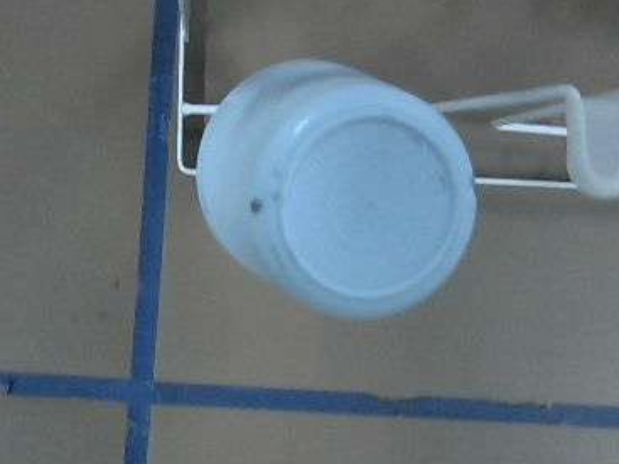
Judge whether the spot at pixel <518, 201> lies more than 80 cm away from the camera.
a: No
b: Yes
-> a: No
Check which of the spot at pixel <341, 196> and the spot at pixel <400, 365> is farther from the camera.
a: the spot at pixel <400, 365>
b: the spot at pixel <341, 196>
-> a: the spot at pixel <400, 365>
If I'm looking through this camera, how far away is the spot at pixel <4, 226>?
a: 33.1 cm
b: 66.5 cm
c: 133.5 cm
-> a: 33.1 cm
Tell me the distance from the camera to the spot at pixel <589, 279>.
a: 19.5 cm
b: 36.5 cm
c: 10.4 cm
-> b: 36.5 cm
